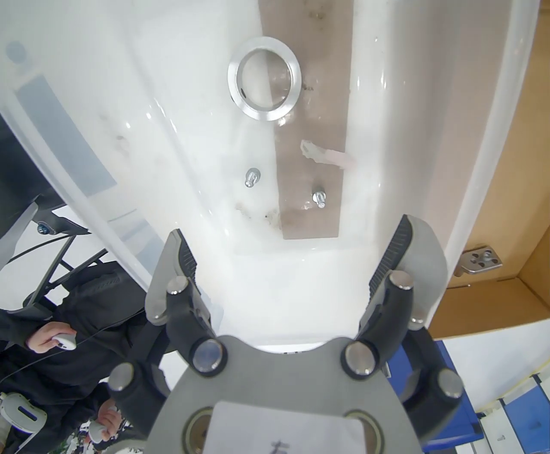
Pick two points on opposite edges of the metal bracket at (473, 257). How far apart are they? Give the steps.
Actual size ≈ 2.7 cm
Edge pixels: (471, 249), (479, 273)
Size in the image = √((479 − 471)² + (273 − 249)²) = 25 px
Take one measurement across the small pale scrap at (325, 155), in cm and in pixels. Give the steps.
Actual size ≈ 5.1 cm
Edge pixels: (300, 147), (354, 165)
Size in the image = √((354 − 300)² + (165 − 147)²) = 57 px
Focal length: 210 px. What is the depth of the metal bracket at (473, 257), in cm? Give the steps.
Depth = focal length × actual size / size in the image = 210 × 2.7 / 25 = 22.7 cm
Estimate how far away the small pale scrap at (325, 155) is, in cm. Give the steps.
Depth = focal length × actual size / size in the image = 210 × 5.1 / 57 = 18.8 cm
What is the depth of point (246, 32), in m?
0.131
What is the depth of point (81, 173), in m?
0.097
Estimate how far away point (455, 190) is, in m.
0.103
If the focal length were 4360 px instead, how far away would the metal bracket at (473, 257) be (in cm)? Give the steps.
Depth = focal length × actual size / size in the image = 4360 × 2.7 / 25 = 470.9 cm
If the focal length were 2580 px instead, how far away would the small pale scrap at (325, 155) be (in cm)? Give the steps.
Depth = focal length × actual size / size in the image = 2580 × 5.1 / 57 = 230.8 cm
